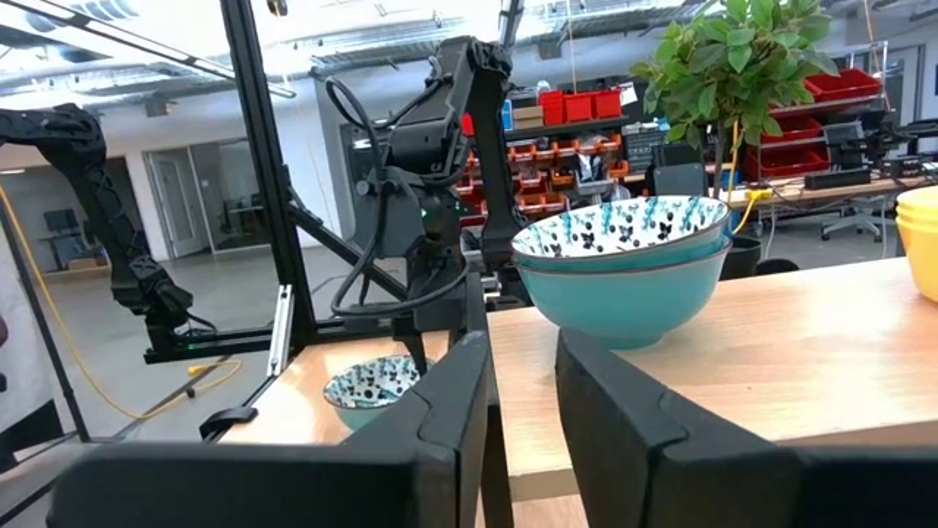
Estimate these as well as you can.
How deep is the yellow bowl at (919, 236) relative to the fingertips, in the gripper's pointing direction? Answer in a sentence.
Along where the gripper points, the separation between its tips and the yellow bowl at (919, 236) is 6.3 inches.
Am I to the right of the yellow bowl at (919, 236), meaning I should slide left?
No
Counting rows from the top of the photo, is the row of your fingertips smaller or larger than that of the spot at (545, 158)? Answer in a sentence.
The row number is larger for the fingertips.
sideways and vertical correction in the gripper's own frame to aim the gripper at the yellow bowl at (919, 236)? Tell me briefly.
Move 9.6 inches right and 0.8 inches down.
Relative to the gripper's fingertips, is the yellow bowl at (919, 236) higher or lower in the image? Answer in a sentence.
In the image, the yellow bowl at (919, 236) appears higher than the gripper's fingertips.
